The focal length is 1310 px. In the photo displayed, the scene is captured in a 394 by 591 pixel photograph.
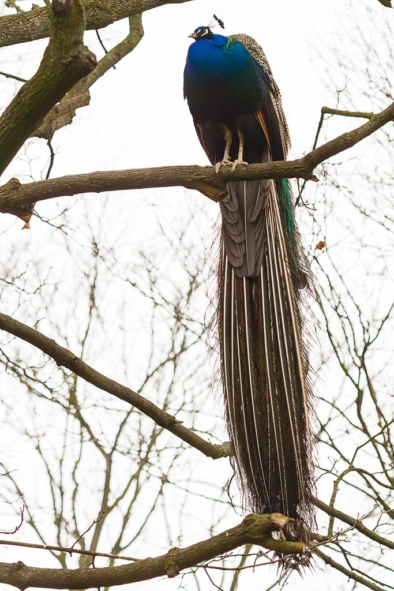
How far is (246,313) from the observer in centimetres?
853

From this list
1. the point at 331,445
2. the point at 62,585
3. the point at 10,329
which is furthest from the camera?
the point at 331,445

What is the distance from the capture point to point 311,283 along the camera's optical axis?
8922 millimetres

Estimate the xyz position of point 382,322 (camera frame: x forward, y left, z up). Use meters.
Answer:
(11.18, -1.59, -0.23)

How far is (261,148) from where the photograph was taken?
935cm

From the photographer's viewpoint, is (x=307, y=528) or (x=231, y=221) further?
(x=231, y=221)

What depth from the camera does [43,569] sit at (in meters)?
5.37

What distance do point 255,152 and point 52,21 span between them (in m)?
5.03

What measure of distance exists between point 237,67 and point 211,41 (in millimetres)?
338

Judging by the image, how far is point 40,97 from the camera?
462 cm

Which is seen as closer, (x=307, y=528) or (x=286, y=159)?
(x=307, y=528)

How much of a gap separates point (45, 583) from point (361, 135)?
2390 mm

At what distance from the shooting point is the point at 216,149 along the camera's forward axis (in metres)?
9.62

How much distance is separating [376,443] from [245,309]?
2252 mm

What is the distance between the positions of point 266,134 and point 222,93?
460 millimetres

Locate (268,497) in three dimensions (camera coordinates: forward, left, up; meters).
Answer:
(7.30, -0.40, -1.13)

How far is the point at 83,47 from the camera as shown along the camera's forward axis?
14.5 ft

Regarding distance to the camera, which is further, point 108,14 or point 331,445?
point 331,445

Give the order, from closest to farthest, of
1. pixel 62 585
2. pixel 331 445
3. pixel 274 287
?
pixel 62 585, pixel 274 287, pixel 331 445

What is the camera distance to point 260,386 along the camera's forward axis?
7973 mm

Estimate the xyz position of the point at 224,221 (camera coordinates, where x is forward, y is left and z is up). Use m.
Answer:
(8.85, -0.19, 0.50)

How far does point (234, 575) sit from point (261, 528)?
258 inches

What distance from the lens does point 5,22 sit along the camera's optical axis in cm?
727
